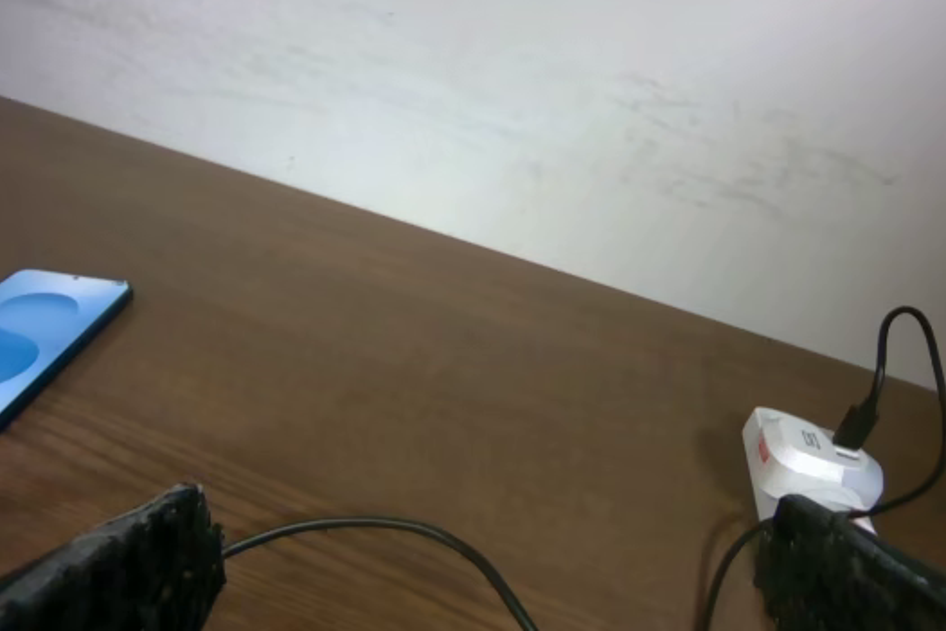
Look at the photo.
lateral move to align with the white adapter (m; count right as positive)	0.190
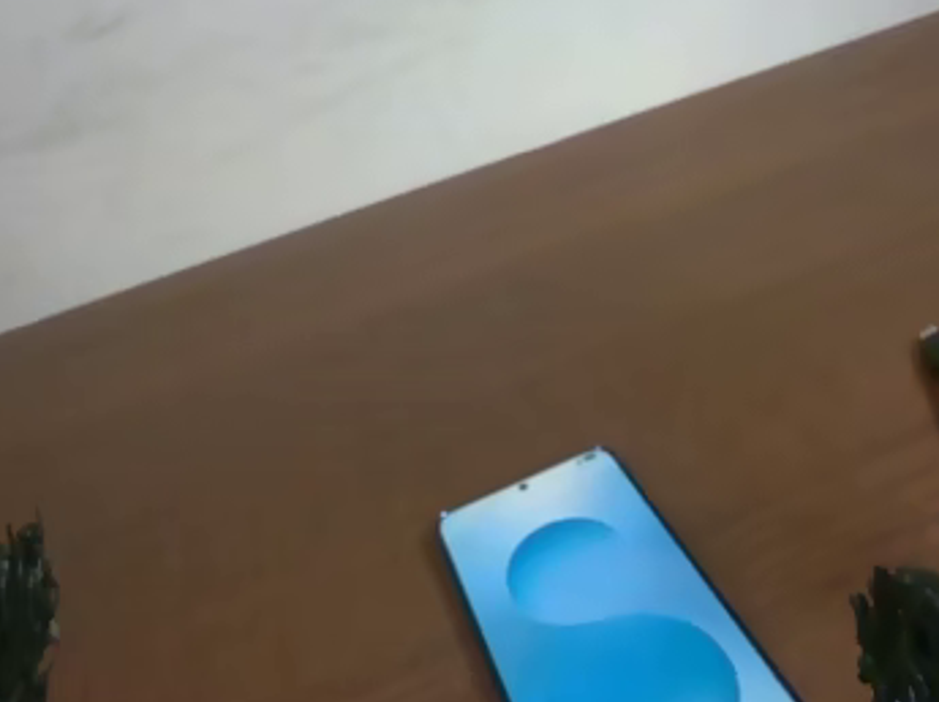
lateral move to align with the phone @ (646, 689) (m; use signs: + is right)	0.052
